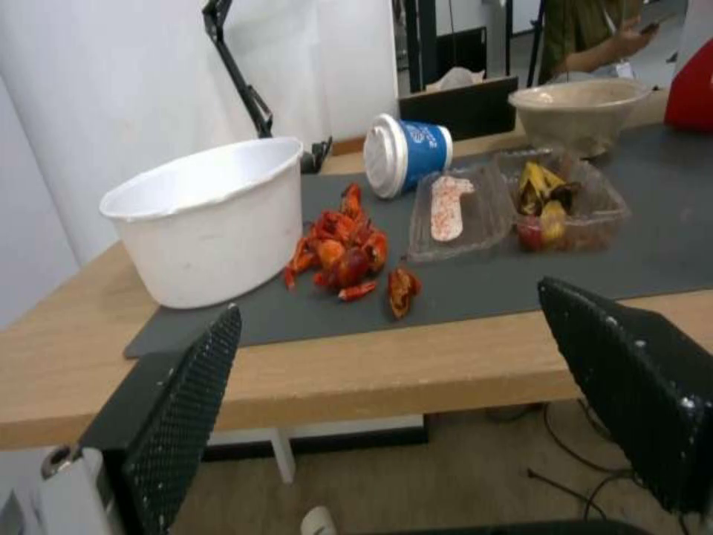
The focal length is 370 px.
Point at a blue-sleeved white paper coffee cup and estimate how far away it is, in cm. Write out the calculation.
Position in the image: (405, 151)
Edges: (363, 151), (444, 168)
Size in pixels = sqrt((444 - 363)^2 + (168 - 151)^2) = 83 px
Actual size ≈ 11.9 cm
Depth = focal length * actual size / size in pixels = 370 * 11.9 / 83 = 53.0 cm
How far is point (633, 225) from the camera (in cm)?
36.6
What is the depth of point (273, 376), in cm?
28.1
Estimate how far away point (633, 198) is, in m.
0.409
